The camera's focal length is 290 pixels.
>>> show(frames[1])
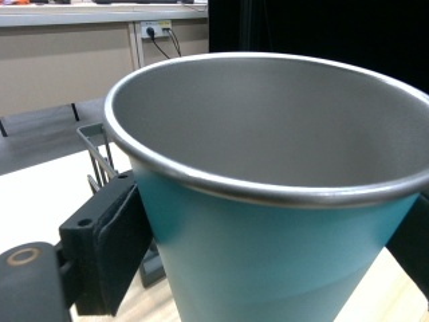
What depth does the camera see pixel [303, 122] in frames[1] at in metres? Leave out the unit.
0.115

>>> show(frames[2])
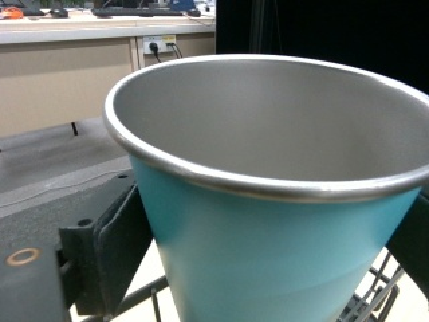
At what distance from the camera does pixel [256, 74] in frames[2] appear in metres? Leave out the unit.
0.110

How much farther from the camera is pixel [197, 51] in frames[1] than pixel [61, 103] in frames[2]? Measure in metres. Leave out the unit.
0.439

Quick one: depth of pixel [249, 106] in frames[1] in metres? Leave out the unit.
0.118

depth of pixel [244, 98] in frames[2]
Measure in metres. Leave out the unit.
0.115

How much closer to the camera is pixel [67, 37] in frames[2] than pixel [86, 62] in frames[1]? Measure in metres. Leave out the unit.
0.238

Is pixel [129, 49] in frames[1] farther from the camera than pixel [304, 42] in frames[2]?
Yes.

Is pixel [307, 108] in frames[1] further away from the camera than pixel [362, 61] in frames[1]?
No.

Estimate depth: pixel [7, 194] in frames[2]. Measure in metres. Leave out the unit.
1.522

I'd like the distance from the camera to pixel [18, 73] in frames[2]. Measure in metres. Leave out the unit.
1.237

